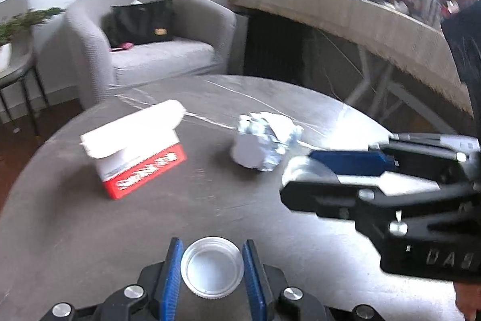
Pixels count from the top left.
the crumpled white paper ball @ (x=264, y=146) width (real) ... 4.9 cm.
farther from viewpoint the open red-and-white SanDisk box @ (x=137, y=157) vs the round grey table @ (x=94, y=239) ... The open red-and-white SanDisk box.
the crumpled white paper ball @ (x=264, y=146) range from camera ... 19.6 cm.
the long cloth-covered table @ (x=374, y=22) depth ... 56.6 cm.
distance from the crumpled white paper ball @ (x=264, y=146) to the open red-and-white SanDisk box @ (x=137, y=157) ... 10.5 cm.
